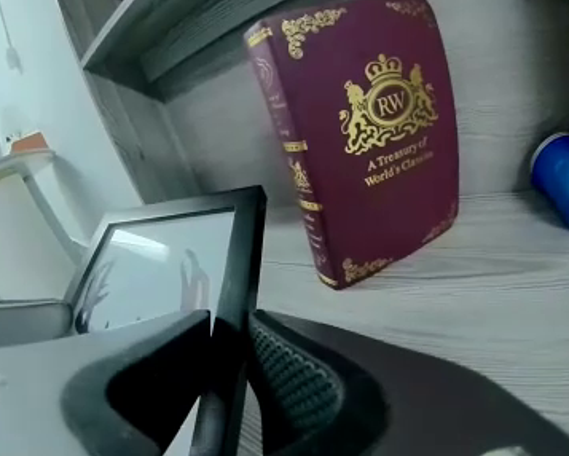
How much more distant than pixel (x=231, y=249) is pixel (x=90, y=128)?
The front-to-back separation from pixel (x=231, y=249) back to pixel (x=90, y=128) is 41.7 cm.
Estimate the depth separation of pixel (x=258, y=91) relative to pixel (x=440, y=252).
The additional distance from the camera to pixel (x=258, y=91), beyond pixel (x=440, y=252), is 8.6 cm.
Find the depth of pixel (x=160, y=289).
The camera sees pixel (x=160, y=289) at a depth of 12.7 cm.
